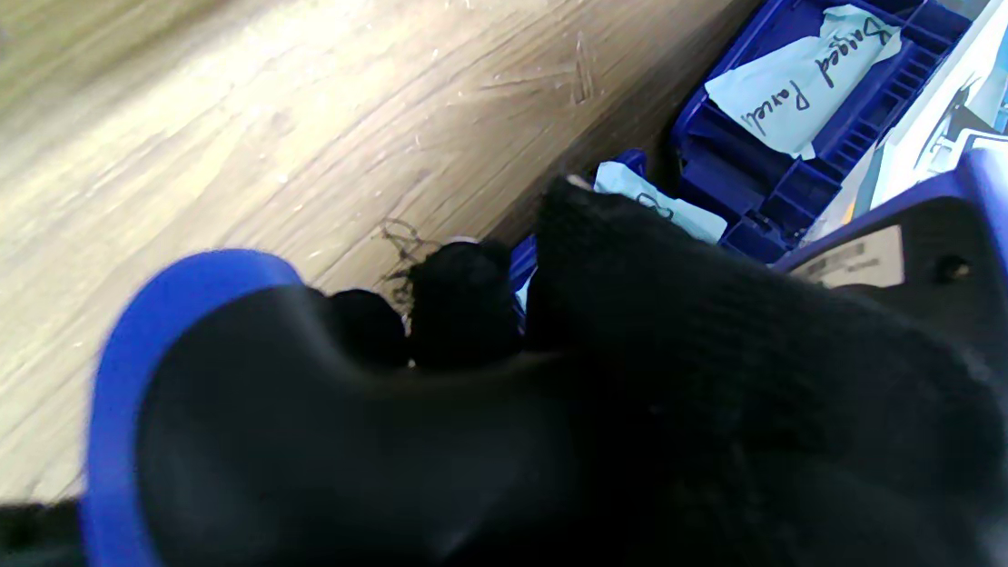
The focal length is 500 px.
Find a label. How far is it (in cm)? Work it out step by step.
Pixel: (802, 76)
Edge pixels: (750, 132), (852, 5)
Size in pixels = √((852 - 750)² + (132 - 5)²) = 163 px
Actual size ≈ 13.0 cm
Distance from the camera = focal length · actual size / size in pixels = 500 · 13.0 / 163 = 39.9 cm
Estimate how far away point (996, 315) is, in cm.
11.2
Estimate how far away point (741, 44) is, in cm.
38.8
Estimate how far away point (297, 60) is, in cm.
15.4
